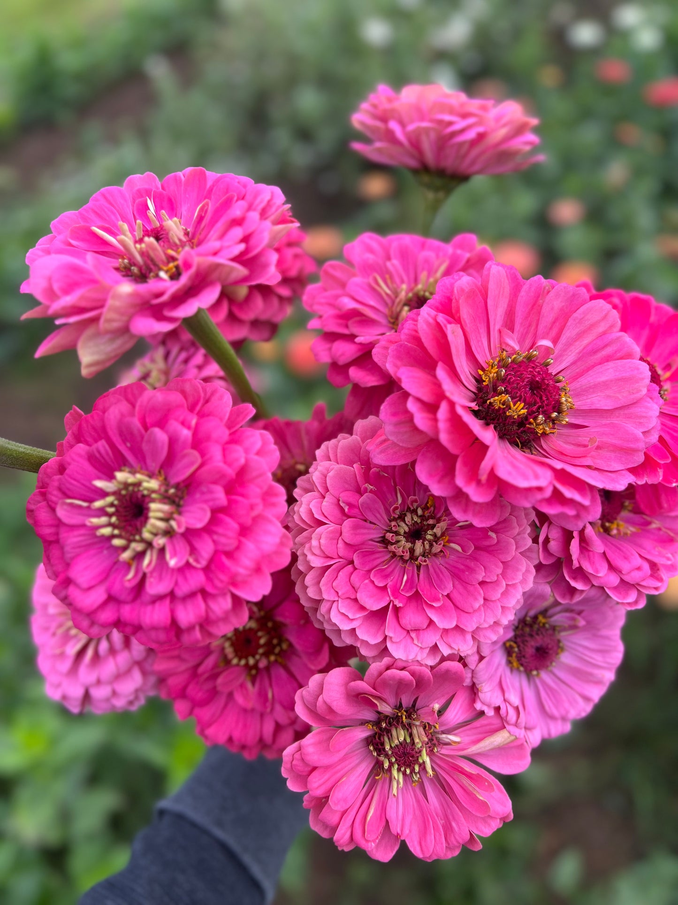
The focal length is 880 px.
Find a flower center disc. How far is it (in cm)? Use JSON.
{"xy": [521, 397], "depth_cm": 30.7}
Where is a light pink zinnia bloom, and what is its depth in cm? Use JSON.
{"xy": [516, 396], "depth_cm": 30.7}
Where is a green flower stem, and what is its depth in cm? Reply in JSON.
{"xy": [223, 357], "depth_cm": 32.6}
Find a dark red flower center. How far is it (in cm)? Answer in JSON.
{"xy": [137, 513], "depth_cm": 29.7}
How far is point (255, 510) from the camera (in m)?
0.280
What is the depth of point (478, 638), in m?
0.298
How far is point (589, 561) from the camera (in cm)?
29.3
